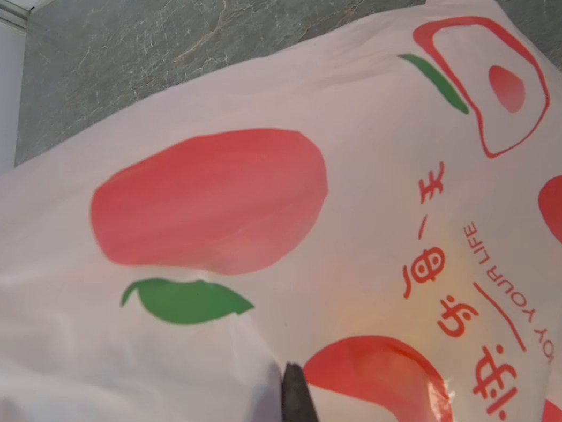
Prompt: Point (553, 254): less than 10 in from camera?
[a] Yes
[b] No
Response: [a]

Prompt: Can you tell how far point (55, 37) is from the camera?
[a] 16.9 in
[b] 24.1 in
Response: [b]

Prompt: Camera-to-point (140, 74) range?
[a] 27.2 in
[b] 19.2 in
Response: [b]

Prompt: Calculate the distance from point (419, 254) to point (140, 74).
[a] 9.0 in
[b] 79.9 in
[c] 38.5 in
[d] 18.6 in
Response: [d]

Prompt: How far does point (521, 375) lie from the point of view of this shot?
[a] 5.4 in
[b] 10.8 in
[c] 1.3 in
[d] 2.7 in
Response: [a]

Prompt: Distance of point (419, 254) from the lens?
[a] 5.3 in
[b] 3.4 in
Response: [a]

